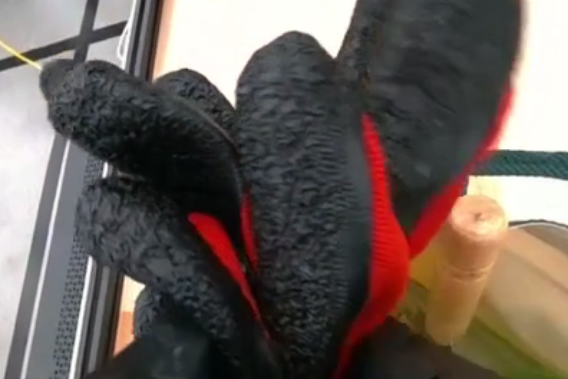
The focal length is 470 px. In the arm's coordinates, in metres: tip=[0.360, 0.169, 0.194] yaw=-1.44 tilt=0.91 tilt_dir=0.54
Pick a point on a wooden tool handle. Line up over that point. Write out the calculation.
Wooden tool handle: pixel (461, 264)
Going straight down, the gripper lands at: (269, 299)
Error right in the image ≈ 0.043 m
Error up in the image ≈ 0.018 m
Image right, in the arm's axes = (cos(yaw), sin(yaw)) = (cos(-1.44), sin(-1.44)) = (0.130, -0.991)
Image up, in the arm's axes = (-sin(yaw), cos(yaw)) = (0.991, 0.130)
Move = error right * image right + error up * image up = 0.043 * (0.130, -0.991) + 0.018 * (0.991, 0.130) = (0.023, -0.040) m
New position = tip + move = (0.360, 0.169) + (0.023, -0.040) = (0.383, 0.129) m
Distance to move = sqrt(0.023^2 + (-0.040)^2) = 0.046 m
Already lined up (within 0.02 m)? 0.046 >= 0.02, so no
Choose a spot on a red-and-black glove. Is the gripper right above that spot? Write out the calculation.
Red-and-black glove: pixel (316, 200)
Going straight down, the gripper lands at: (269, 299)
Error right in the image ≈ 0.023 m
Error up in the image ≈ 0.004 m
Image right, in the arm's axes = (cos(yaw), sin(yaw)) = (cos(-1.44), sin(-1.44)) = (0.130, -0.991)
Image up, in the arm's axes = (-sin(yaw), cos(yaw)) = (0.991, 0.130)
Move = error right * image right + error up * image up = 0.023 * (0.130, -0.991) + 0.004 * (0.991, 0.130) = (0.007, -0.022) m
New position = tip + move = (0.360, 0.169) + (0.007, -0.022) = (0.367, 0.147) m
Distance to move = sqrt(0.007^2 + (-0.022)^2) = 0.023 m
Lined up (within 0.02 m)? 0.023 >= 0.02, so no
